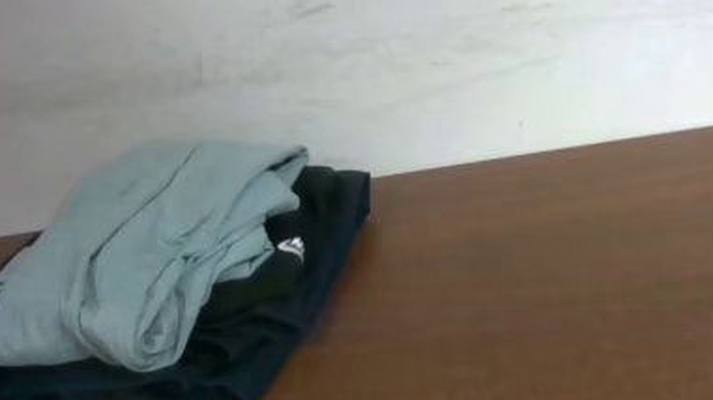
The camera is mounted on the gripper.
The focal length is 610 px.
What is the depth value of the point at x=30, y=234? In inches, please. around 26.0 in
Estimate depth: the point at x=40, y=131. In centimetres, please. around 62.4 cm
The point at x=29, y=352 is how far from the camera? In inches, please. around 15.1 in
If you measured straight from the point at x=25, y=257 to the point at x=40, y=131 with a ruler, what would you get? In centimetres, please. around 22.7 cm
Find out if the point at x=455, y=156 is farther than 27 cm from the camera yes
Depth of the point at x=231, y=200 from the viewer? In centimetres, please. around 42.2 cm
